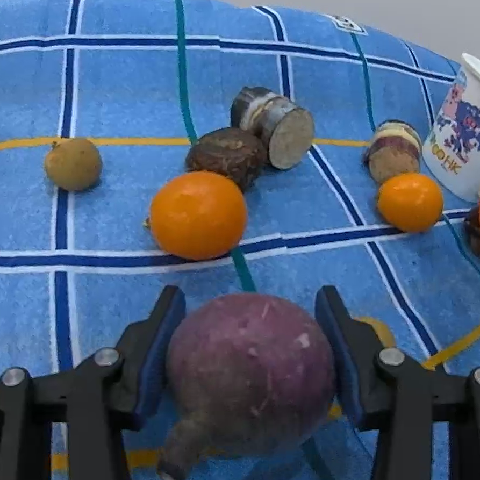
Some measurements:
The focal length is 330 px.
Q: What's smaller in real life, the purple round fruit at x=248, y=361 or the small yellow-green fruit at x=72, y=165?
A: The small yellow-green fruit.
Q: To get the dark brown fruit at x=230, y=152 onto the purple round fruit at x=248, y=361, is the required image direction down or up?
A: Down.
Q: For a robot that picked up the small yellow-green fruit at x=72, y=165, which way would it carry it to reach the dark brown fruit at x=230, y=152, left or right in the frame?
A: Right.
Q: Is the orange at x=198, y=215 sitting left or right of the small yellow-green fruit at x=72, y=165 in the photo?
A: Right.
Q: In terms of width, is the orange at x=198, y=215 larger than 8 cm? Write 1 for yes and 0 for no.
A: 0
